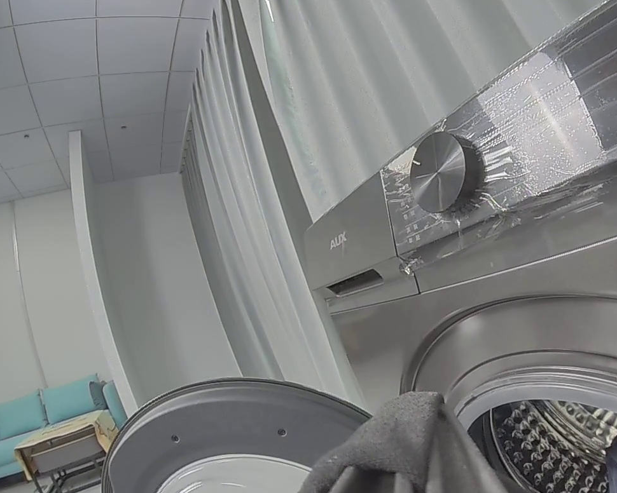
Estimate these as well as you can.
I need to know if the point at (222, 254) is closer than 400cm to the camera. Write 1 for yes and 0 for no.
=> 1
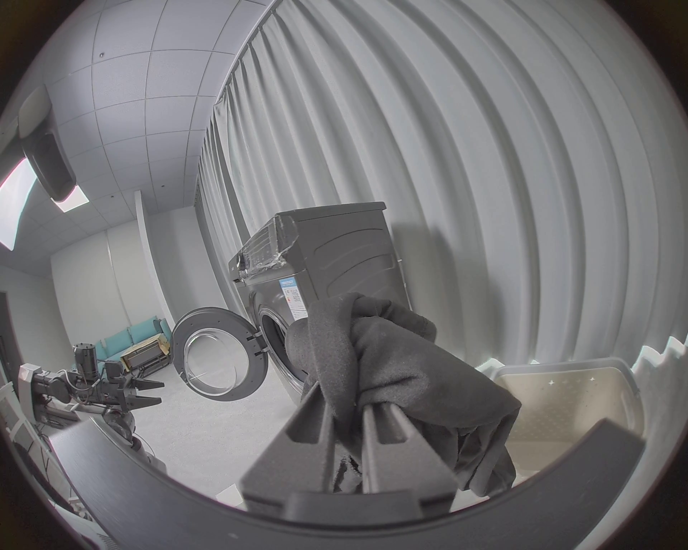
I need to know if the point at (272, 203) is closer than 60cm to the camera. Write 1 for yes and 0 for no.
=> 0
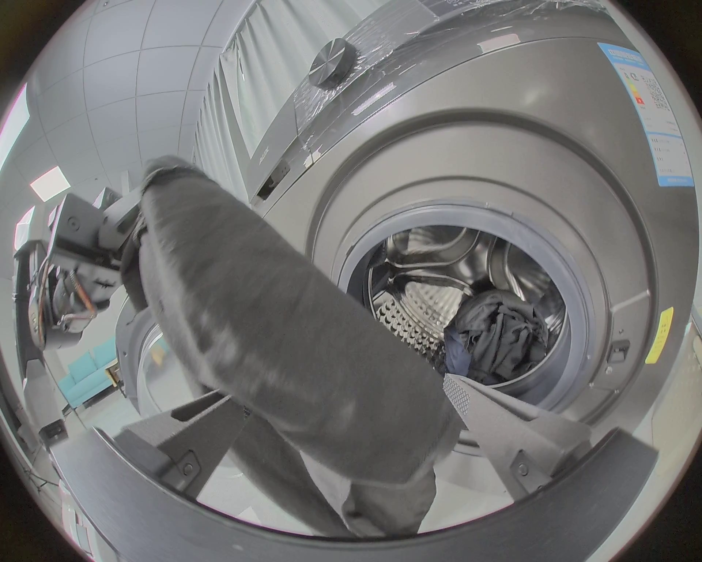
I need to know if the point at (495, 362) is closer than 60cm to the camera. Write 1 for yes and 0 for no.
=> 1
